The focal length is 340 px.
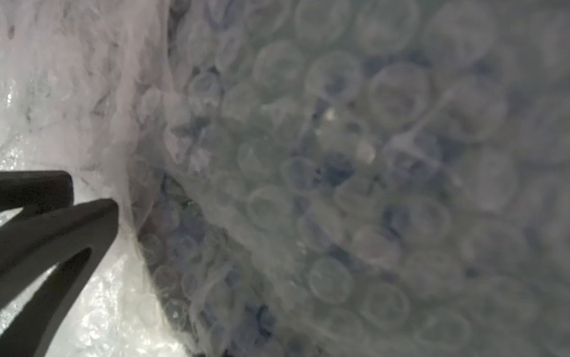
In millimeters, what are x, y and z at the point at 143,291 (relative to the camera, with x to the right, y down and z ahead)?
(-60, 45, 133)

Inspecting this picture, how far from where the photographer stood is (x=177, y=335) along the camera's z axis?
4.88 inches

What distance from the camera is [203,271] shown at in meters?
0.118

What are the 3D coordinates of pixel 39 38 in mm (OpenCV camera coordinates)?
(-110, -59, 134)

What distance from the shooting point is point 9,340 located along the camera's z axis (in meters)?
0.076

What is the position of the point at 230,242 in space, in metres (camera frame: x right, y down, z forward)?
(-0.019, 0.021, 0.115)

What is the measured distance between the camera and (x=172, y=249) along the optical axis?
12.2cm

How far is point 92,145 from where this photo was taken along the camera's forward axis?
0.131 m

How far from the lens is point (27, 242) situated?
0.070 meters

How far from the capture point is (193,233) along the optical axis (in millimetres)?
119

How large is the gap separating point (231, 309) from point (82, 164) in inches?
3.47

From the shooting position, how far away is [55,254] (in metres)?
0.077

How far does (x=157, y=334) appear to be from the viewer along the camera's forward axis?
0.435ft

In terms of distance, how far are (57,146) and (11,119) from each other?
36 millimetres

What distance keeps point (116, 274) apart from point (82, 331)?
4.0 centimetres

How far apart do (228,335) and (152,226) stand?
0.048 metres
